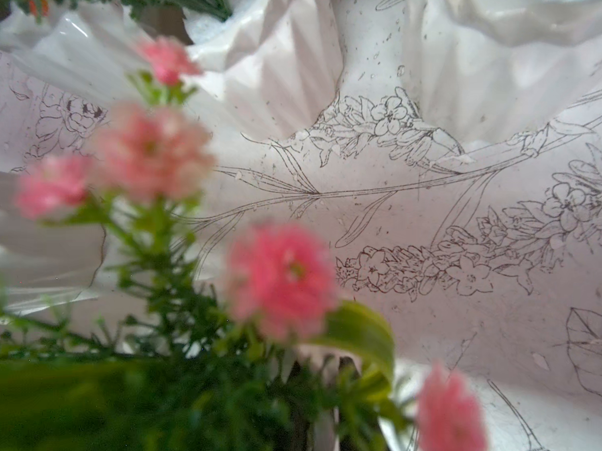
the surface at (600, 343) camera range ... 4.7 in.
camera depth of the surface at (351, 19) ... 6.7 in.
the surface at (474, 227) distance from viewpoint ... 5.5 in.
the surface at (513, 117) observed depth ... 4.3 in.
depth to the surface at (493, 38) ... 3.2 in.
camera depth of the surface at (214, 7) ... 4.7 in.
